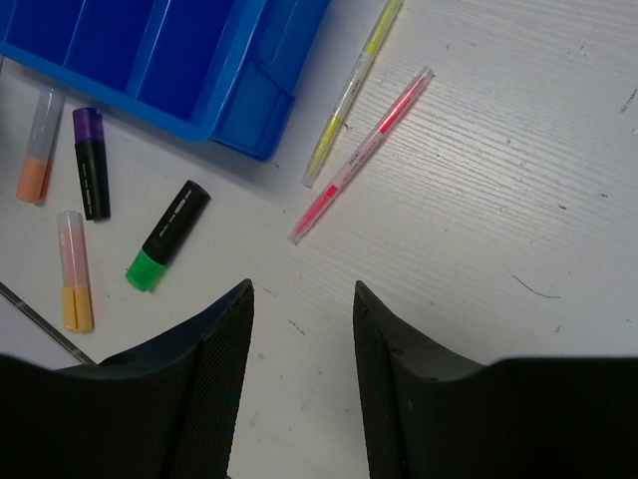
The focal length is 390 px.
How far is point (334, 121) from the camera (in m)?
0.282
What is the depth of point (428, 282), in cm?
26.3
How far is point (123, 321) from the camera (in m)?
0.365
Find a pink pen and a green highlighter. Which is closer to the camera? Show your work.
Pink pen: at (417, 85), depth ≈ 26.0 cm
Green highlighter: at (171, 232), depth ≈ 32.6 cm
Comparison: 26.0 < 32.6
Answer: pink pen
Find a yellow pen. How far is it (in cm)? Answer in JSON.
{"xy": [386, 19], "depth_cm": 26.8}
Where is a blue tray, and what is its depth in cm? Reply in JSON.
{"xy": [204, 69], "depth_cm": 31.7}
